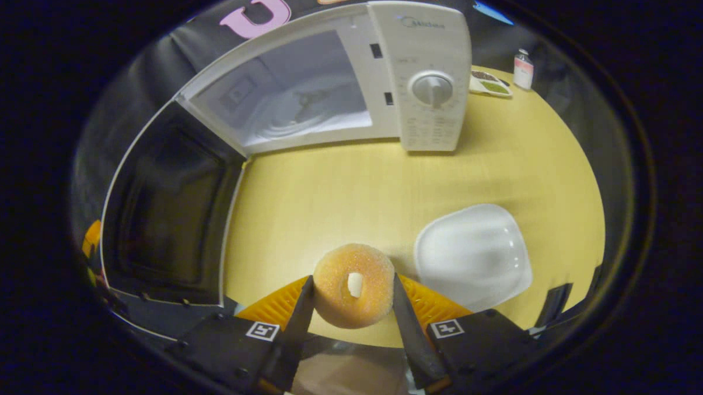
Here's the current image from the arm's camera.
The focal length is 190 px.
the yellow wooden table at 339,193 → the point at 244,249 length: 0.201 metres.
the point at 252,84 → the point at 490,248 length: 0.592 metres.
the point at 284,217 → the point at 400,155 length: 0.210 metres.
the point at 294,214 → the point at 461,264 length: 0.245 metres.
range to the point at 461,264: 0.180 metres.
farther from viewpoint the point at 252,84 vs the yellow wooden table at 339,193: The point at 252,84.
